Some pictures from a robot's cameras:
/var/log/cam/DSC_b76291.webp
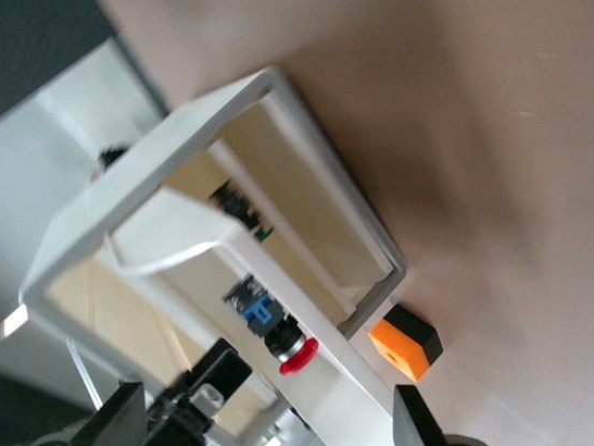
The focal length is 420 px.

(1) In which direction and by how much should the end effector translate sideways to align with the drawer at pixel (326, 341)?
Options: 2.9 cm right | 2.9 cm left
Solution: 2.9 cm right
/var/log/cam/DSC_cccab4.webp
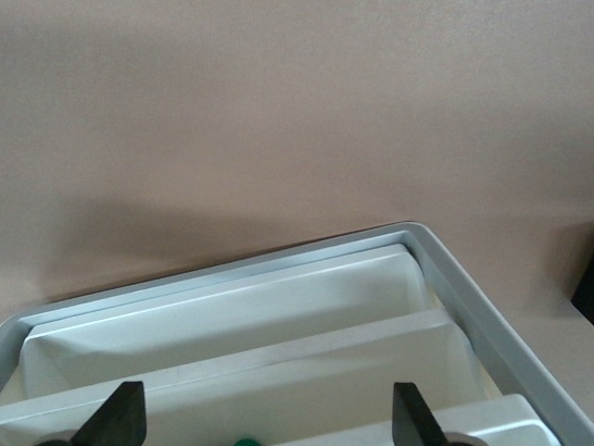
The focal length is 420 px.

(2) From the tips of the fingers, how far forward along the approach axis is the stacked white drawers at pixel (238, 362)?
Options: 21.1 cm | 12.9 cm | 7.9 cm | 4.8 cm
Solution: 4.8 cm
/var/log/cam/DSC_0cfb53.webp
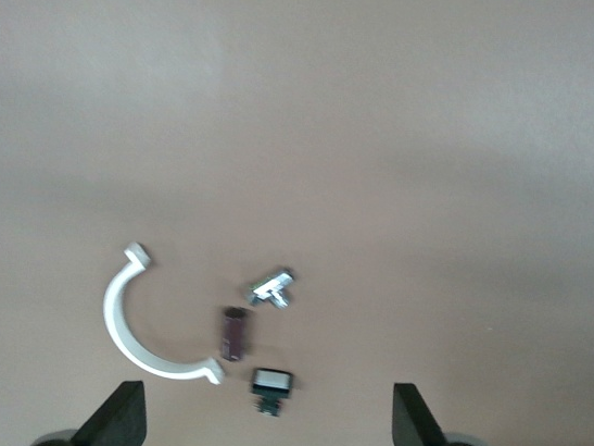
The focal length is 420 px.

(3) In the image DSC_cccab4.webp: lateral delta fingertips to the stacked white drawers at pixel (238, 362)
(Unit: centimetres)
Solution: 1.9 cm left
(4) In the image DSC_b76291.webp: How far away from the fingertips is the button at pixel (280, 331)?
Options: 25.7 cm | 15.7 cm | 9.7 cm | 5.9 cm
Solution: 15.7 cm
